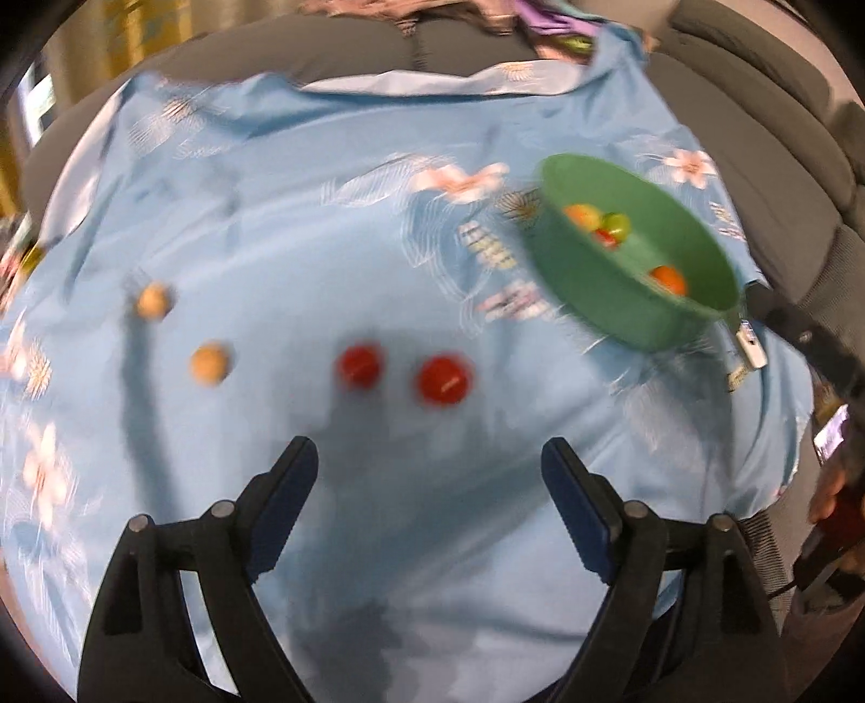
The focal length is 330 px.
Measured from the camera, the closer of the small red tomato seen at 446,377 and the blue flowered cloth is the small red tomato.
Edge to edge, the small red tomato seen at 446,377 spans 3.1 centimeters.
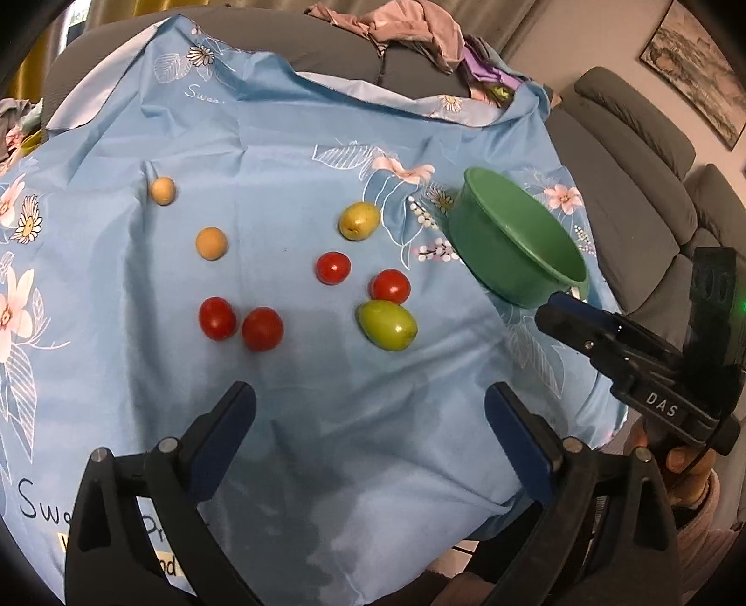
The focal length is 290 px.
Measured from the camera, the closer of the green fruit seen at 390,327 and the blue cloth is the blue cloth.
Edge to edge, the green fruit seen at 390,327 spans 4.4 centimeters.
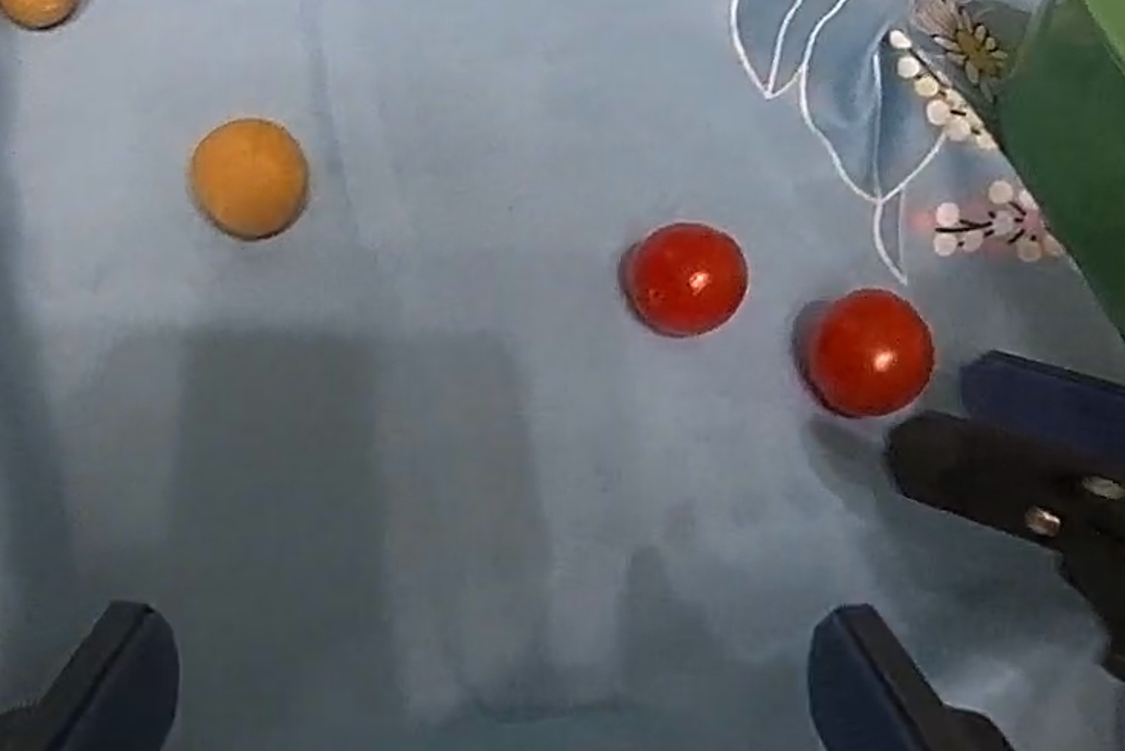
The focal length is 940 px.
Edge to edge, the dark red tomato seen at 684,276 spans 2.9 centimeters.
